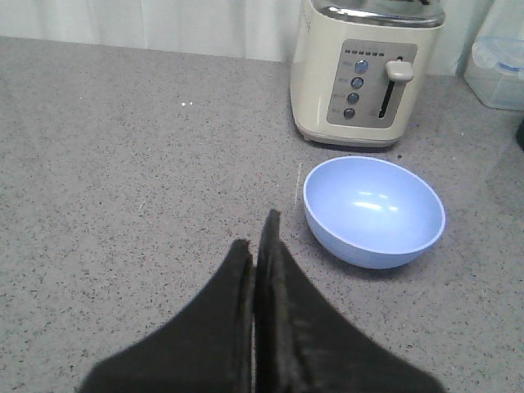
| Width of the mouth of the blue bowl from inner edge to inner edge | 4.9in |
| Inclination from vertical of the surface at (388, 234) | 77 deg |
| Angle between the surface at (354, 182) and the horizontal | 60 deg |
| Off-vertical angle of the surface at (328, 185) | 28 deg |
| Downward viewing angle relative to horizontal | 44 deg |
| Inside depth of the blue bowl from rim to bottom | 1.9in |
